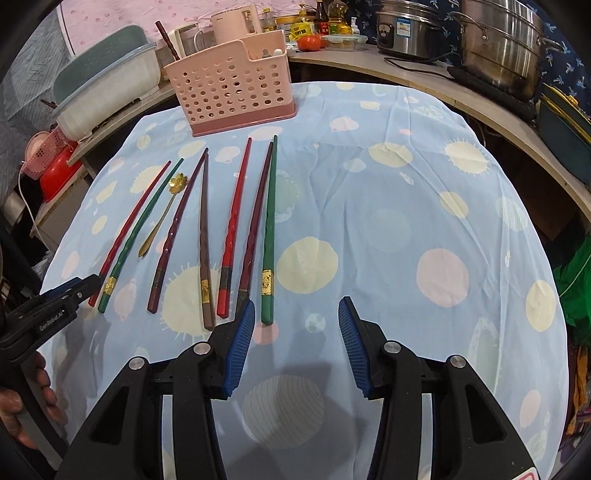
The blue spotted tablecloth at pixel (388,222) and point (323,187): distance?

7.0 cm

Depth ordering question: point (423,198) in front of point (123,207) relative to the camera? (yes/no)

yes

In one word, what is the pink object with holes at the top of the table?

Basket

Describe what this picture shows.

Black gripper jaws with blue pads reach over a table with a pale blue spotted cloth, where red, green and brown chopsticks and a gold spoon lie near a pink basket, with pots and kitchen items behind.

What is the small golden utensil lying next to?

It is lying next to chopsticks on the tablecloth.

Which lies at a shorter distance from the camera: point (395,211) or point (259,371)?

point (259,371)

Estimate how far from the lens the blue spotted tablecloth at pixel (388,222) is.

18.0 cm

